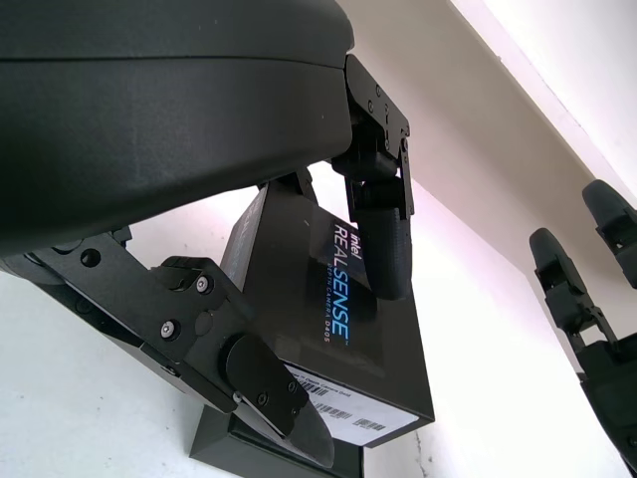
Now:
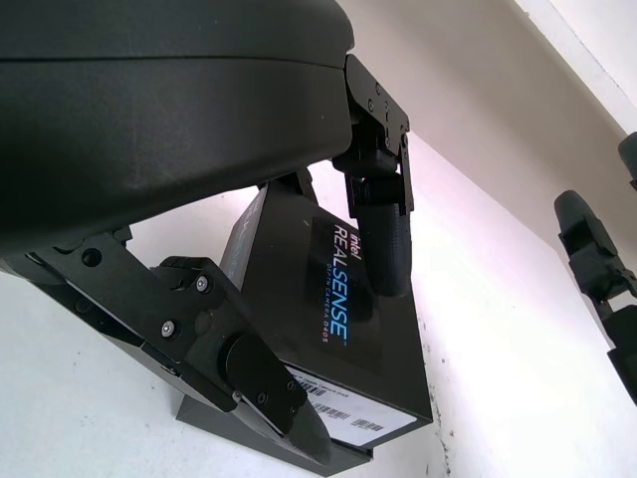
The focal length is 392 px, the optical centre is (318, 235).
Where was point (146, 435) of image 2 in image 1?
[163, 473]
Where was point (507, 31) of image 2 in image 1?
[481, 73]
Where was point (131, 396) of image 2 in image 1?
[149, 437]
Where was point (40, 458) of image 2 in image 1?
out of view
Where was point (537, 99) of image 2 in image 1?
[509, 134]
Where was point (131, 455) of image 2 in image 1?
out of view
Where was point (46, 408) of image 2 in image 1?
[74, 453]
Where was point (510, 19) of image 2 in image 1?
[484, 63]
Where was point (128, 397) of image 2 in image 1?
[146, 438]
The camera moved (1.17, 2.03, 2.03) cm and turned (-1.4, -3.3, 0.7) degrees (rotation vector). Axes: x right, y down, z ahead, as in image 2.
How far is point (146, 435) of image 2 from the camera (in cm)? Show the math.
Match in image 1: (163, 473)
Lens distortion: small
Without the rotation = (163, 473) rotated by (1.4, 3.3, -0.7) degrees = (193, 457)
Parallax in x = 193 - 146 = 47 px
Pixels from centre = 193 - 318 = -125 px
Depth = (focal length × move right - pixels from centre × move ahead) / parallax = (392 × 1.17 - (-125) × 2.03) / 47 = (458.64 - (-253.75)) / 47 = 712.39 / 47 = 15.2 cm
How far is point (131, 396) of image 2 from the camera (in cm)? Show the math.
Match in image 1: (149, 437)
Lens distortion: small
Without the rotation = (149, 437) rotated by (1.4, 3.3, -0.7) degrees = (179, 423)
Parallax in x = 179 - 131 = 48 px
Pixels from centre = 179 - 318 = -139 px
Depth = (focal length × move right - pixels from centre × move ahead) / parallax = (392 × 1.17 - (-139) × 2.03) / 48 = (458.64 - (-282.17)) / 48 = 740.81 / 48 = 15.4 cm
